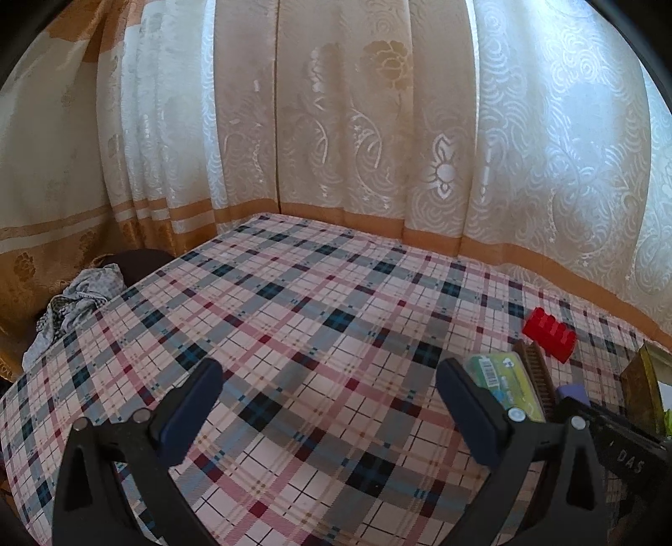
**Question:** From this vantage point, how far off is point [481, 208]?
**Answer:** 10.5 in

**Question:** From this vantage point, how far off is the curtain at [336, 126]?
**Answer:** 12.2 in

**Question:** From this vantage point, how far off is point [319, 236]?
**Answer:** 14.8 in

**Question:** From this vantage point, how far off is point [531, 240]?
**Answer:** 10.6 in

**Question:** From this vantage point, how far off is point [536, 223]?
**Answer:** 10.0 in

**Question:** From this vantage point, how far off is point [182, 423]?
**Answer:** 2.6 in

